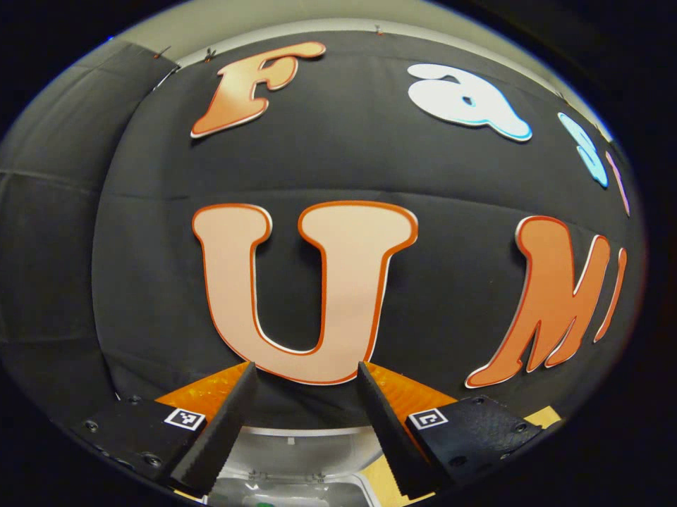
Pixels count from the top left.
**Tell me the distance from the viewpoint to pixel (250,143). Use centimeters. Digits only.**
35.1

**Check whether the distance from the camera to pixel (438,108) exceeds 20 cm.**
yes

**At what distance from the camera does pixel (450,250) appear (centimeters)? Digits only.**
29.3

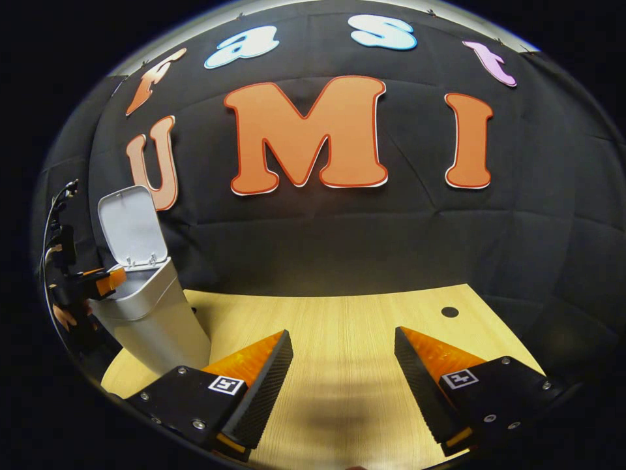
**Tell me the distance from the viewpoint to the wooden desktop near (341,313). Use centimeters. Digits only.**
57.4

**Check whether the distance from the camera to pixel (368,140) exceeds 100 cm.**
no

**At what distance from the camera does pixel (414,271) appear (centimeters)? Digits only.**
57.8

